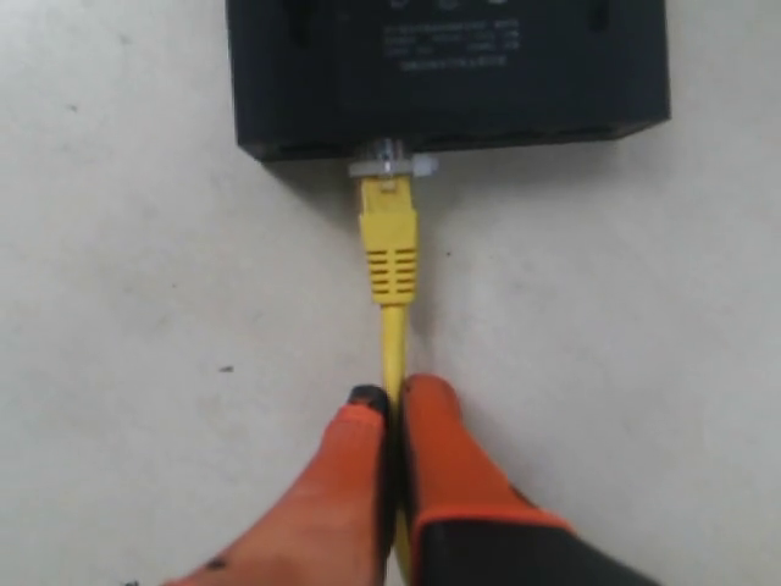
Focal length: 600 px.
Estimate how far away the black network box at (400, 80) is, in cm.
11.3
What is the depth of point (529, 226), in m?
0.139
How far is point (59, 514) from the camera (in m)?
0.133
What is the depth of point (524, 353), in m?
0.140
